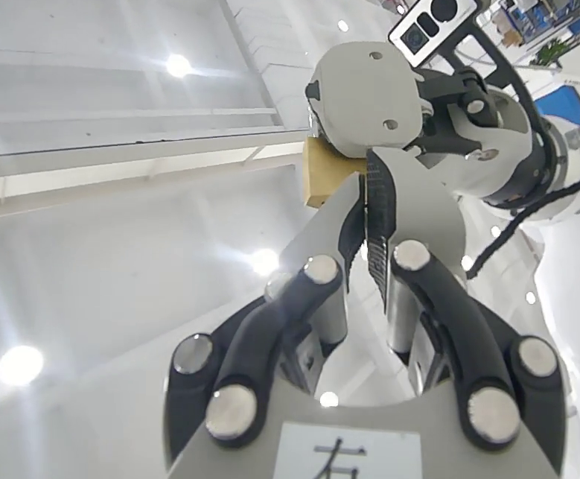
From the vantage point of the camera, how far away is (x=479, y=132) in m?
0.18

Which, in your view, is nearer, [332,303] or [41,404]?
[332,303]

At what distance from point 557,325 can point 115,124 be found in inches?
132.70

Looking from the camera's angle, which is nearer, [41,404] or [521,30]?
[41,404]

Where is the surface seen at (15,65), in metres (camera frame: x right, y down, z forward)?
(-2.139, -1.324, 2.784)

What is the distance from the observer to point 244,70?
3898mm

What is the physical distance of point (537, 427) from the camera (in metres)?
0.06

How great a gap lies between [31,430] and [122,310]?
82.7cm

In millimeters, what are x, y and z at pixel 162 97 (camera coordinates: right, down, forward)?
(-1197, -1329, 3345)

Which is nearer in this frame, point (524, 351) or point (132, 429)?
point (524, 351)

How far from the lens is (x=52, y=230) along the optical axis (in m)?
2.75

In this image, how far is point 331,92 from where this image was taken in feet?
0.48

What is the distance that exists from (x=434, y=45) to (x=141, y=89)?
361.6 cm

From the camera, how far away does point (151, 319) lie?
2.94 meters

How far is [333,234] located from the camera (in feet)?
0.36

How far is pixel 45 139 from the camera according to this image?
272.1 centimetres

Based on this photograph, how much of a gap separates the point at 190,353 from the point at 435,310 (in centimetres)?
5.5

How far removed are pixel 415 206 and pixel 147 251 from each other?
3.17 meters

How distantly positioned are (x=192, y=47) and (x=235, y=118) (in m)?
0.97

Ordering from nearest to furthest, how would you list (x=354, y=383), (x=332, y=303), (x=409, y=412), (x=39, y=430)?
(x=409, y=412) → (x=332, y=303) → (x=39, y=430) → (x=354, y=383)

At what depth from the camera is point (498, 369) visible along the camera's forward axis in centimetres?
6.8

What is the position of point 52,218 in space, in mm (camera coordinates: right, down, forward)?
(-1677, -159, 2763)

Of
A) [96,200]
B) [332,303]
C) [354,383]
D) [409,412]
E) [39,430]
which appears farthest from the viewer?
[354,383]
